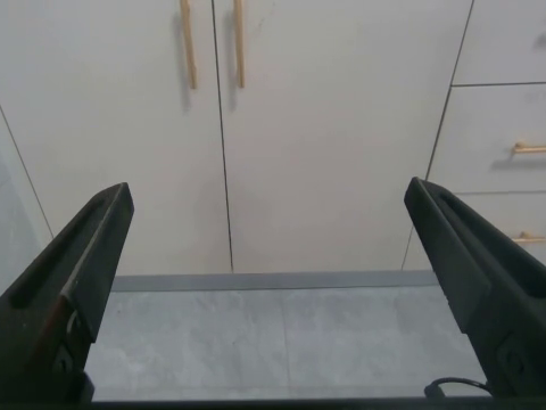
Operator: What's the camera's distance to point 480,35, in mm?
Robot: 623
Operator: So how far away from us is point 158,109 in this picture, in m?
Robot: 0.642
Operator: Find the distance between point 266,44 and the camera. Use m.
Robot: 0.598
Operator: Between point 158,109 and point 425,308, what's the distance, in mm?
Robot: 797
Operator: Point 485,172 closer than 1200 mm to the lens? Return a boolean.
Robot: true
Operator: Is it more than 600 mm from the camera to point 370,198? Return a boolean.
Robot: true
